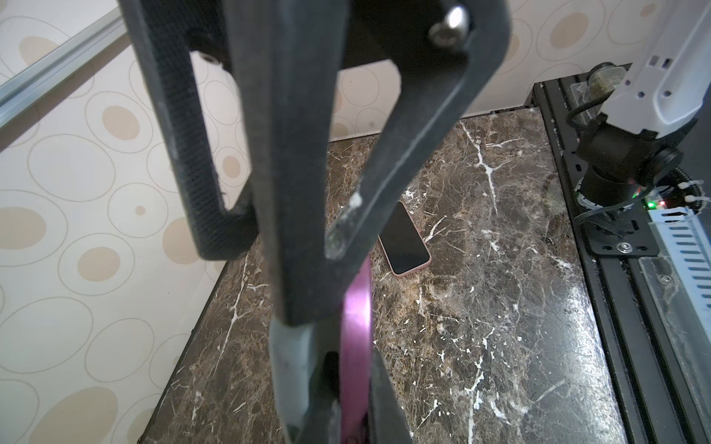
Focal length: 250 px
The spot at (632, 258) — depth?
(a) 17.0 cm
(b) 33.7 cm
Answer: (b)
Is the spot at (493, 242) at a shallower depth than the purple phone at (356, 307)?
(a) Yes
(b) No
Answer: (b)
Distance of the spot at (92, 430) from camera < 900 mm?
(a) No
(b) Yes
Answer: (b)
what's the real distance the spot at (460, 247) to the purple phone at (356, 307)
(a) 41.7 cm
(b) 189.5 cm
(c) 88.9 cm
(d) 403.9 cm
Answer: (a)
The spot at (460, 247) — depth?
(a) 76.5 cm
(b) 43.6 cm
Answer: (b)
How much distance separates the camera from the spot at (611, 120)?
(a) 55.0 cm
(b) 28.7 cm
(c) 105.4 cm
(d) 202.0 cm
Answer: (b)
